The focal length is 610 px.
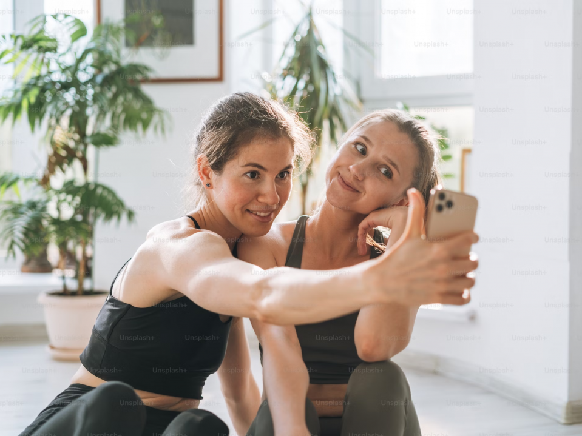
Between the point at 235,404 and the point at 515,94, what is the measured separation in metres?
1.84

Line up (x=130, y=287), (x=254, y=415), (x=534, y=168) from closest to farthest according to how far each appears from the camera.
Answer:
(x=130, y=287), (x=254, y=415), (x=534, y=168)

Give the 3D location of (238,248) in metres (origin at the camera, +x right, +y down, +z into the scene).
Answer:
(-0.12, 0.07, 1.36)

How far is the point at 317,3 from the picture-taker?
3.71m

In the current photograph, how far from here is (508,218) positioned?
263 cm

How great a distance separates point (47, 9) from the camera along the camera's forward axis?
3.90 m

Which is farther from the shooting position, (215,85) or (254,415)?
(215,85)

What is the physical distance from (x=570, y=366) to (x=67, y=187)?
240 cm

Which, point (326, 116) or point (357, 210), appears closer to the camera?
point (357, 210)

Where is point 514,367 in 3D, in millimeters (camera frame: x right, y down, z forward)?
(972, 648, 2641)

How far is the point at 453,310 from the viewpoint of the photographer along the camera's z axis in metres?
2.93

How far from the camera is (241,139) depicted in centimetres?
125

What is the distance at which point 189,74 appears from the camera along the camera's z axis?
12.0 ft

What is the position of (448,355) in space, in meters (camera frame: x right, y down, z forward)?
(0.79, 0.69, 3.04)

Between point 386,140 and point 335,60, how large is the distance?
8.31ft

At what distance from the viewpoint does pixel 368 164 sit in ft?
4.47

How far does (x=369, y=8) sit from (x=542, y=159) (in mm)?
1714

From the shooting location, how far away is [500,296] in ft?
8.89

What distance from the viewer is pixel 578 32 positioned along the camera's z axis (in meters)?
2.29

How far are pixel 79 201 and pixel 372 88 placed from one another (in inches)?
72.5

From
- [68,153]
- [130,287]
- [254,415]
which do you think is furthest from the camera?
[68,153]

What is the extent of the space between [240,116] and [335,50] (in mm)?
2648

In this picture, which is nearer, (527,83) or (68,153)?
(527,83)
